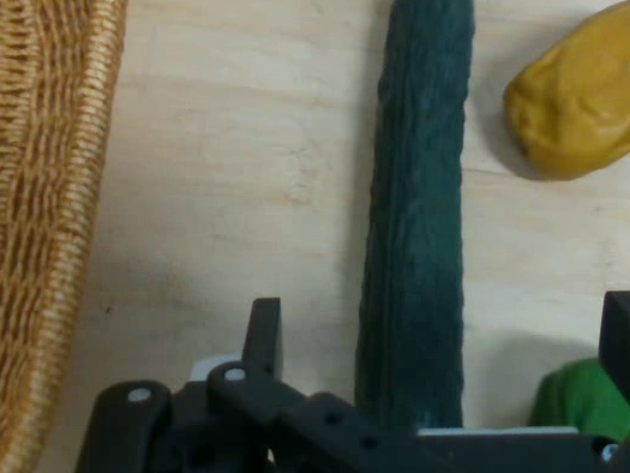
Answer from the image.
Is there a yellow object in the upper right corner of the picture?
Yes, there is.
Estimate how far the woven wicker basket near 10,222 lies from the spot near 580,400 in the physical scene.
approximately 0.214 metres
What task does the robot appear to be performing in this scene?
The robot appears to be preparing to pick up an item of produce from the table.
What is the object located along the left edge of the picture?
It is a woven wicker basket.
Along the viewing direction, how far away is the spot near 580,400?
approximately 0.240 metres
